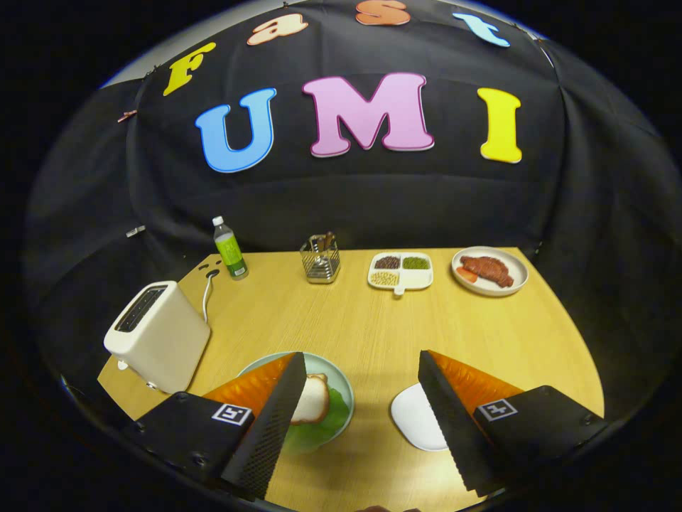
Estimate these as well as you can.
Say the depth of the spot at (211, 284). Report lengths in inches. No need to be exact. Looks like 27 in.
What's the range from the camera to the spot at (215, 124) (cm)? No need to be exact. It's 62 cm away.
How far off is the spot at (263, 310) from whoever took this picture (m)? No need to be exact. About 0.53 m from the camera.
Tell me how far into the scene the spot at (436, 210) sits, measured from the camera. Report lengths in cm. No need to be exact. Maybe 69 cm.
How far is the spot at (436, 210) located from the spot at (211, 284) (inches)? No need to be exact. I'd say 31 in.
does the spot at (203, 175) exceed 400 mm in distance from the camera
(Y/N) Y
